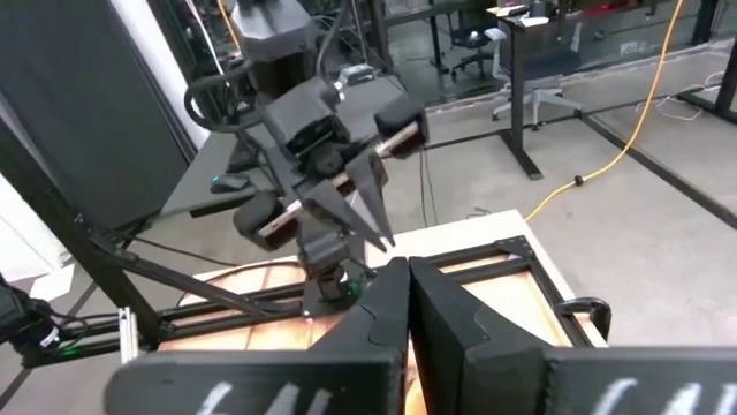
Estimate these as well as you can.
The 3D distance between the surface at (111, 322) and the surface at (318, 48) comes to 0.8 m.
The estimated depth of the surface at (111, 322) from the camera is 0.8 m.
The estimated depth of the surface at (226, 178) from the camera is 1.1 m.
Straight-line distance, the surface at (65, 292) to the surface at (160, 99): 1.6 m.
